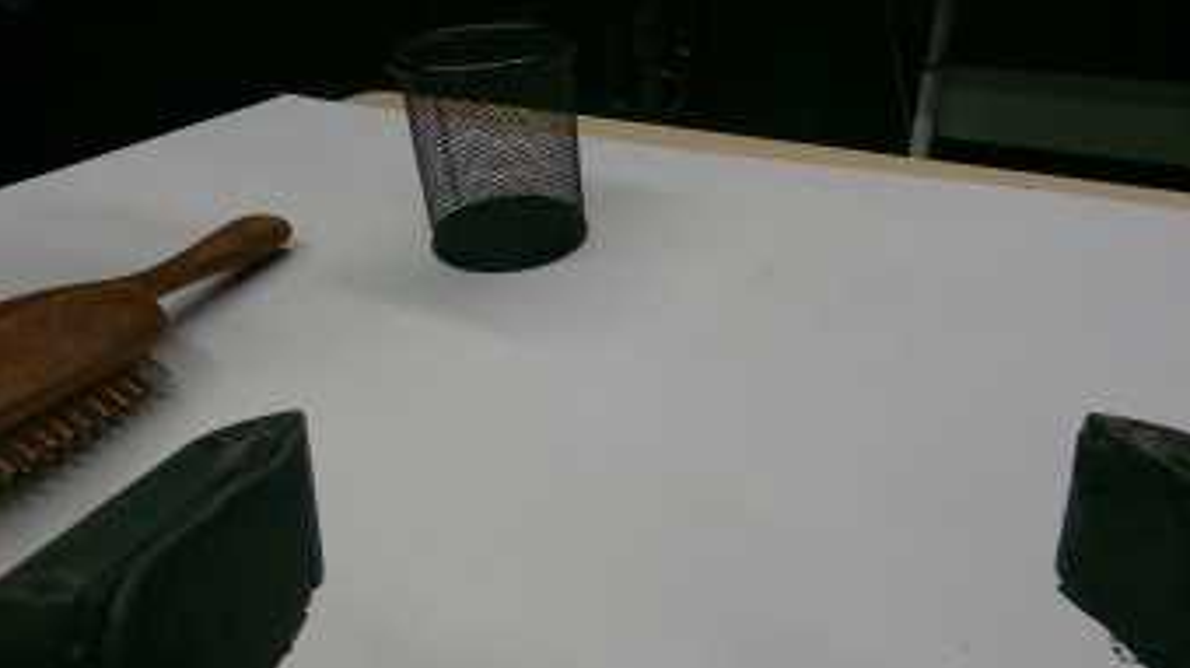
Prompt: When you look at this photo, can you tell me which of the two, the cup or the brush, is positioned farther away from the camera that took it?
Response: the cup

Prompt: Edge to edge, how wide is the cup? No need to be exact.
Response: ~3in

